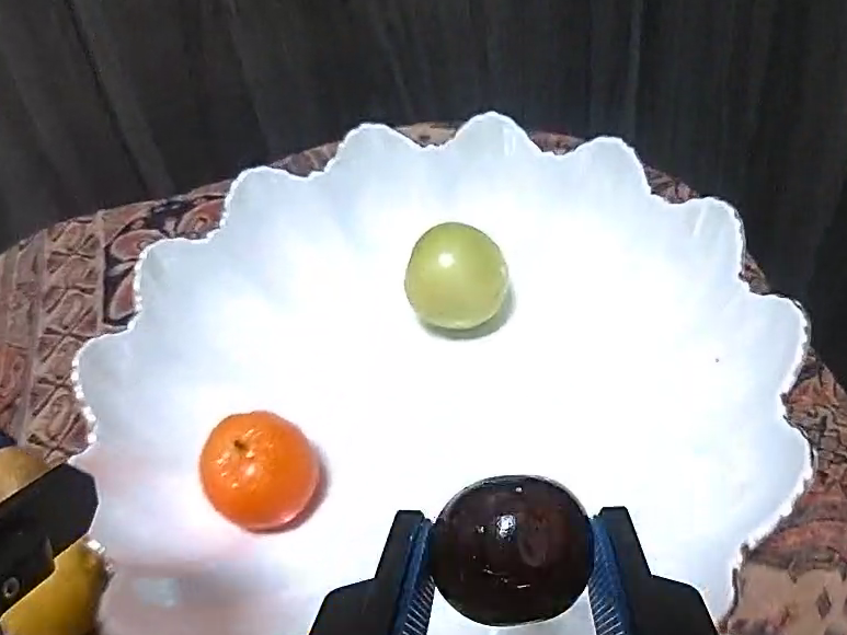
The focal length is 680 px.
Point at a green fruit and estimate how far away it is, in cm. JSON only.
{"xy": [457, 277], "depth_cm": 29.1}
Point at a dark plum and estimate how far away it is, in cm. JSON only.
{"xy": [512, 551], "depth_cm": 10.5}
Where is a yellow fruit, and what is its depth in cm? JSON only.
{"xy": [63, 600], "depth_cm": 20.7}
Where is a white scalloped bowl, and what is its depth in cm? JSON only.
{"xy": [610, 387], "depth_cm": 29.3}
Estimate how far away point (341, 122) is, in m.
0.52
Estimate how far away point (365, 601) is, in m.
0.09
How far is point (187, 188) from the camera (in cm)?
51.2
